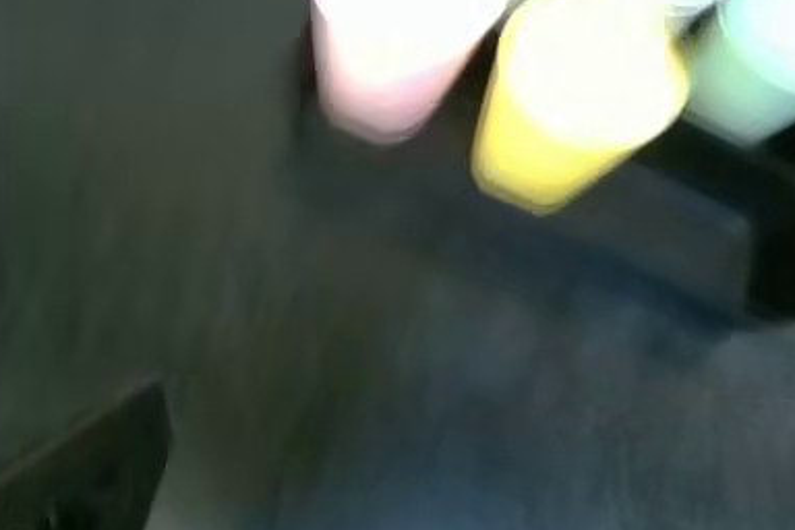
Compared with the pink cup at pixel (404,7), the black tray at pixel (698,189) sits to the right in the photo.
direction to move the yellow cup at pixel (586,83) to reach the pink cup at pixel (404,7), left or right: left
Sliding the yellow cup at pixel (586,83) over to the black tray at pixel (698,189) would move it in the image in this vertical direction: down.
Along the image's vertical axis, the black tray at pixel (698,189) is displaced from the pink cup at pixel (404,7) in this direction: down.
